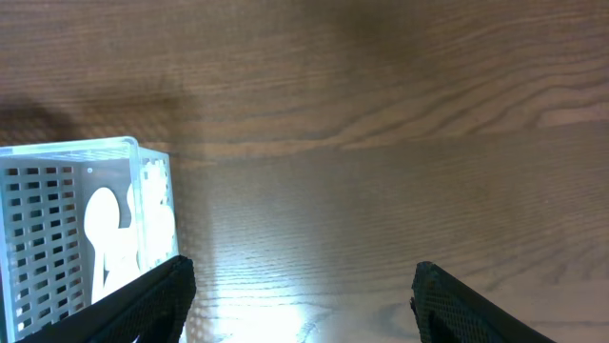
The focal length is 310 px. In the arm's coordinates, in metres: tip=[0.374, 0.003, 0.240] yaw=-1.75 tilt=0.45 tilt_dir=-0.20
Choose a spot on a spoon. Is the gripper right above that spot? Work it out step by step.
Spoon: at (102, 215)
Going straight down, the gripper lands at: (300, 205)
Gap right in the picture ≈ -0.220 m
Gap up in the picture ≈ -0.013 m
Picture right, in the arm's axes = (cos(yaw), sin(yaw)) = (cos(-1.75), sin(-1.75)) = (-0.178, -0.984)
Picture up, in the arm's axes = (-sin(yaw), cos(yaw)) = (0.984, -0.178)
Move = gap right × picture right + gap up × picture up = -0.220 × (-0.178, -0.984) + (-0.013) × (0.984, -0.178) = (0.026, 0.219) m
Goal = tip + move = (0.374, 0.003) + (0.026, 0.219) = (0.400, 0.222) m
Distance to move = √(0.026² + 0.219²) = 0.221 m
Lined up (within 0.02 m)? 0.221 ≥ 0.02, so no
